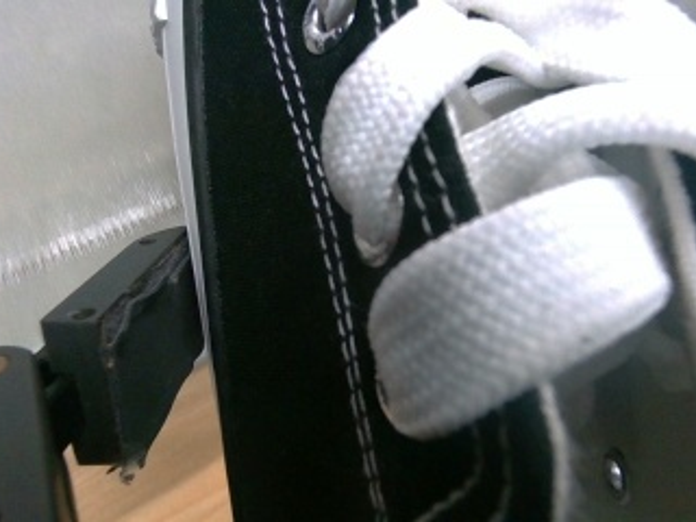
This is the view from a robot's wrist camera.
I'd like the distance from the camera to the spot at pixel (166, 479). I need it in centimetres. Round it. Number only.
Answer:
28
Tell me which of the spot at pixel (27, 420) and the spot at pixel (207, 457) is more distant from the lens.
Answer:
spot at pixel (207, 457)
What distance separates the spot at pixel (103, 412) from the spot at pixel (166, 479) in centimetres? Round it. Number only.
Answer:
24
Tell me the distance from the viewpoint to the spot at pixel (85, 418). I need it in centimetres. Round it. Number only.
Answer:
7
What's the range from the camera to the spot at pixel (22, 383) in centimetres? Round it. Number only.
Answer:
7
What is the Euclidean distance between the spot at pixel (22, 383) and the spot at pixel (207, 457) in centimetres? Round it. Number only.
Answer:
25
